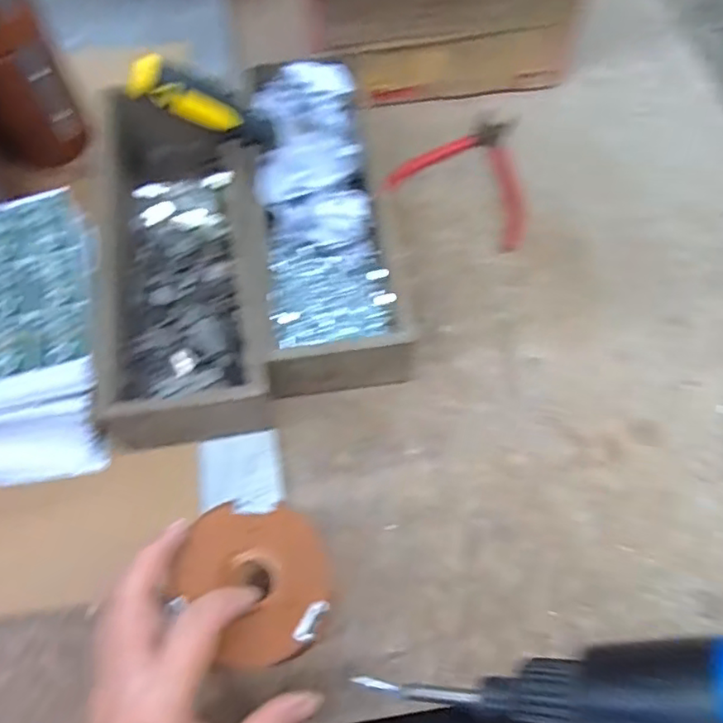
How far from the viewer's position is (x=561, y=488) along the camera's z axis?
1.323 feet

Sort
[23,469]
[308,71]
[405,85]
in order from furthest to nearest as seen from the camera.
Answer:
1. [405,85]
2. [308,71]
3. [23,469]

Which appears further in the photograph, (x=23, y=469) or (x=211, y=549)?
(x=23, y=469)

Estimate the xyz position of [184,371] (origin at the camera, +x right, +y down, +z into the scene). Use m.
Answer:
(-0.116, 0.006, 0.386)

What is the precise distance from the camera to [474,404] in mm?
426

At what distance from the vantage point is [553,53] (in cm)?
54.3

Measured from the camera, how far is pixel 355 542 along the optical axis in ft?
1.25

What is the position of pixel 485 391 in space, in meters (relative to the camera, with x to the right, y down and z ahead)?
(0.089, 0.022, 0.431)

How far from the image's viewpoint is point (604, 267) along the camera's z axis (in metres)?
0.48

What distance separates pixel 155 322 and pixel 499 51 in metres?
0.38

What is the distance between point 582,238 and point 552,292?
0.07 m

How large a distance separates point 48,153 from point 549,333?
0.43 m

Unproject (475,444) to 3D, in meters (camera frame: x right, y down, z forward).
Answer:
(0.079, 0.058, 0.414)

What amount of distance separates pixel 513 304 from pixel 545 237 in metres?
0.07

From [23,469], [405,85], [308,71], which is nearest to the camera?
[23,469]

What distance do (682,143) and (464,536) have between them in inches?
15.99

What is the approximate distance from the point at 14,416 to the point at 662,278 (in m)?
0.48

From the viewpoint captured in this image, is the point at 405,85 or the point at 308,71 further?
the point at 405,85

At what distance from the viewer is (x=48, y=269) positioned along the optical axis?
15.57 inches

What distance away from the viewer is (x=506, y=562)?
0.38 m

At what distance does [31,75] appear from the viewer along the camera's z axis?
453 mm

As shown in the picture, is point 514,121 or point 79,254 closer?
point 79,254

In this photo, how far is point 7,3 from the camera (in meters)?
0.41
